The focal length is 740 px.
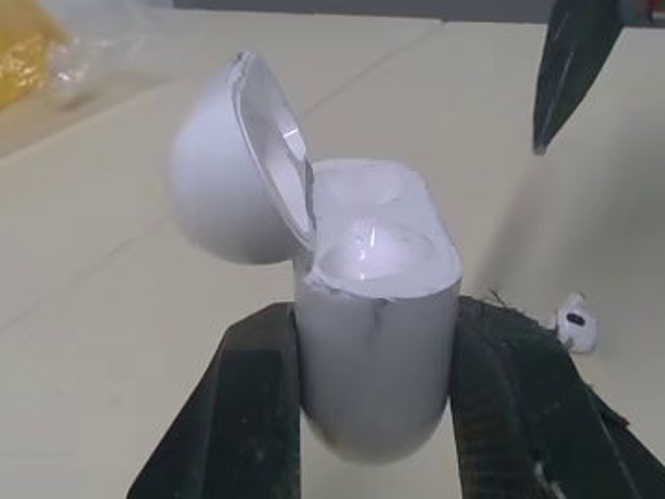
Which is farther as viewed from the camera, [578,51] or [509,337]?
[578,51]

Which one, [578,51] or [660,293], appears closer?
[578,51]

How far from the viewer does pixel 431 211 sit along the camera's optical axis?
9.3cm

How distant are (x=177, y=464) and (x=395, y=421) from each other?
0.097ft

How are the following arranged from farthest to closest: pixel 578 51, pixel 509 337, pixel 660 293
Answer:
pixel 660 293 > pixel 578 51 > pixel 509 337

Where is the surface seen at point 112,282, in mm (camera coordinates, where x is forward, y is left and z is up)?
(306, 93, -14)

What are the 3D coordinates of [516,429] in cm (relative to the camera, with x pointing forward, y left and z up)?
(6.6, -1.7, -1.6)

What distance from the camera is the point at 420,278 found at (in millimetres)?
82

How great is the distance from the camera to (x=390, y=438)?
89 mm

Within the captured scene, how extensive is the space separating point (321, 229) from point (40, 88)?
0.483m

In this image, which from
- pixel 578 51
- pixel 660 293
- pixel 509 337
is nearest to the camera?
pixel 509 337

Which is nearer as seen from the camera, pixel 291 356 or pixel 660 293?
pixel 291 356

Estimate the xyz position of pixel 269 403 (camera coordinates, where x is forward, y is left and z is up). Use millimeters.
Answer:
(72, 6, -15)

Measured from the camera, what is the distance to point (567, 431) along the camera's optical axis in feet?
0.217

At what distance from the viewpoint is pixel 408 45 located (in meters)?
0.585

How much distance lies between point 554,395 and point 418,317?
0.058 feet

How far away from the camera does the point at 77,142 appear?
1.508 ft

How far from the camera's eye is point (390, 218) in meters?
0.088

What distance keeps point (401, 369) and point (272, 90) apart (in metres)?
0.040

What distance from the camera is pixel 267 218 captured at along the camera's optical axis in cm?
8.4

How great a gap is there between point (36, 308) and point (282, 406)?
250 mm

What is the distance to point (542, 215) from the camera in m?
0.322
